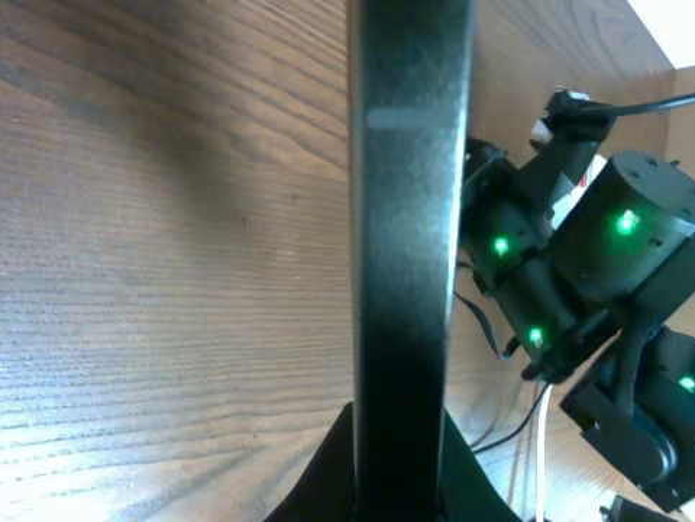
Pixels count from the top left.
[INFO] 3D distance between the spot at pixel (317,389) and the spot at pixel (417,416): 28.7 cm
[INFO] measured depth of the spot at pixel (665,438): 21.7 cm
[INFO] the spot at pixel (665,438) to the spot at pixel (332,239) straight line: 22.7 cm
